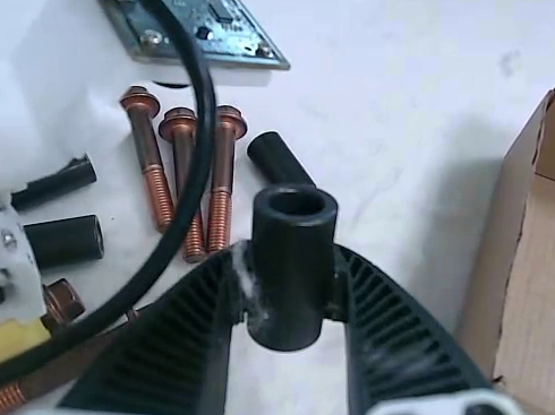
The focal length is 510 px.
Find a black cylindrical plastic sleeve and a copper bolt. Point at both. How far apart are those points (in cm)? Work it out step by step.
Black cylindrical plastic sleeve: at (274, 314), depth ≈ 12.8 cm
Copper bolt: at (176, 128), depth ≈ 24.6 cm
Offset across the image ≈ 8.7 cm
Depth offset = 24.6 − 12.8 = 11.8 cm
Straight-line distance = √(offset across the image² + depth offset²) = √(8.7² + 11.8²) = 14.7 cm
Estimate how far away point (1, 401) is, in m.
0.167
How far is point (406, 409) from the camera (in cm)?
8.1
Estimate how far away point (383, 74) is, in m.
0.314
